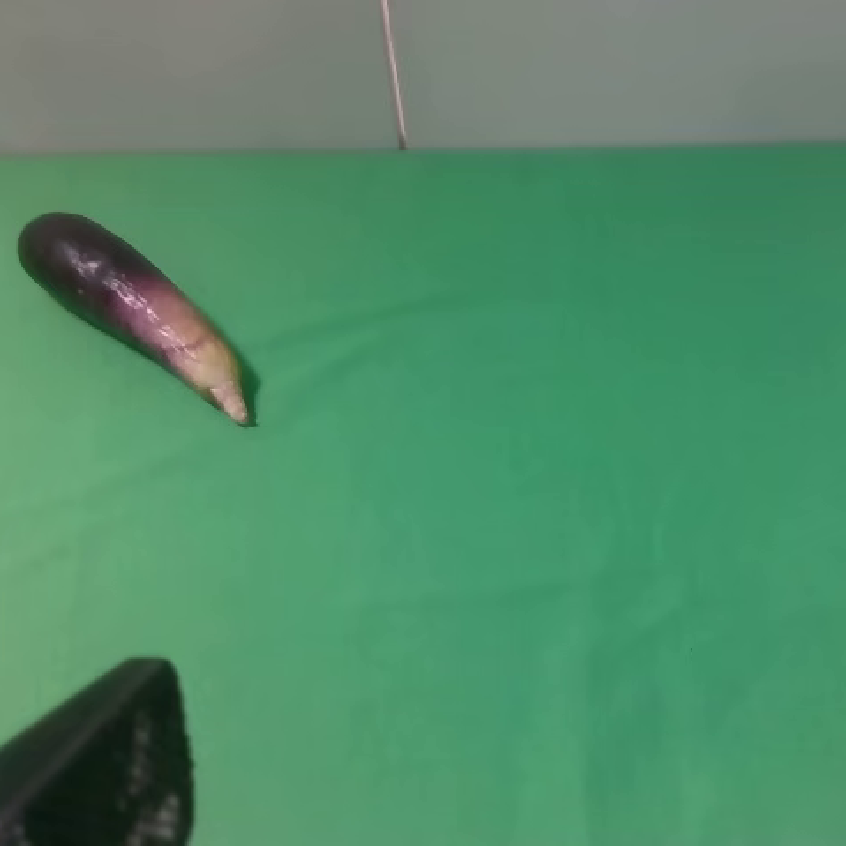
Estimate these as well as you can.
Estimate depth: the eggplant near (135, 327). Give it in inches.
Maybe 20.5 in.
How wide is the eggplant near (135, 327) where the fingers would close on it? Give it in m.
Something like 0.038 m.
